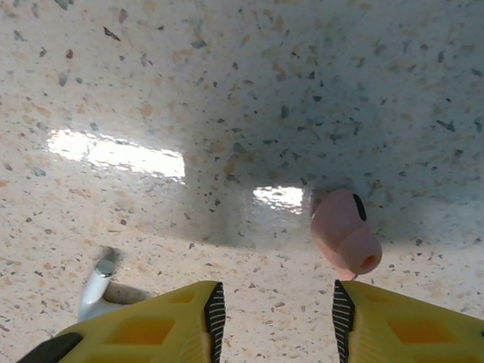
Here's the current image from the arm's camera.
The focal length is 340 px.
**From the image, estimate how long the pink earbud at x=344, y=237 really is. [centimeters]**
2.4 cm

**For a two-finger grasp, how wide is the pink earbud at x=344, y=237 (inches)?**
0.6 in

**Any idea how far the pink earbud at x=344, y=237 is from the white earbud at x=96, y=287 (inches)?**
3.2 in

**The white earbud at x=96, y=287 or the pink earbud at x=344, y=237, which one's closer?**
The pink earbud

